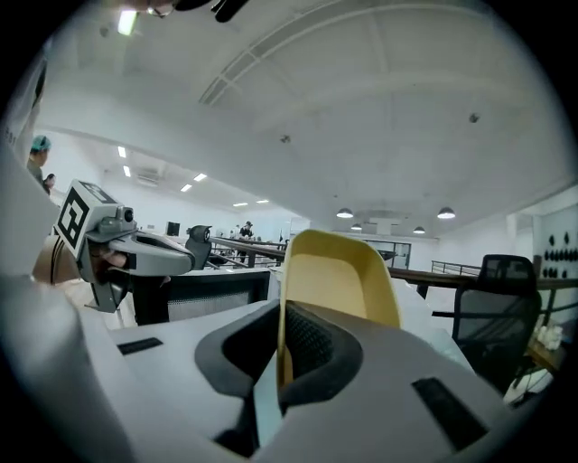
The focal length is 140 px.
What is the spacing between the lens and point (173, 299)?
22.2 cm

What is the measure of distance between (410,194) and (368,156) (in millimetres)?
2249

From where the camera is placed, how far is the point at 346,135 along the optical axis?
2.293 meters

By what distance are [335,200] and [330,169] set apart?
5.169ft

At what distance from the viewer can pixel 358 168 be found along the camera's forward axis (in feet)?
10.165

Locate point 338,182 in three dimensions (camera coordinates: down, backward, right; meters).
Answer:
(-1.501, -3.749, 1.514)

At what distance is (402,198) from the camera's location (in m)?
3.704

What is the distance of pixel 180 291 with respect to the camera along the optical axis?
0.762ft

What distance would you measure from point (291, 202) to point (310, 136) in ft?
6.057

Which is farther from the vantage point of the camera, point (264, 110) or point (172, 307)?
point (264, 110)

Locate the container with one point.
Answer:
[339, 279]

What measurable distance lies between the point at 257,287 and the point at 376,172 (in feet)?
13.247

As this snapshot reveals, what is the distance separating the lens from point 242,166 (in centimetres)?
255.8

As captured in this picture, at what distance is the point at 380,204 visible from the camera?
173.43 inches

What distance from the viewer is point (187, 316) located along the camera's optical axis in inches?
9.68

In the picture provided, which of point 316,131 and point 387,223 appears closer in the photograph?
point 316,131

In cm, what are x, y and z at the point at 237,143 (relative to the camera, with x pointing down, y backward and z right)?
(-175.2, -230.0, -95.6)

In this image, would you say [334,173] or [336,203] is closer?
[334,173]
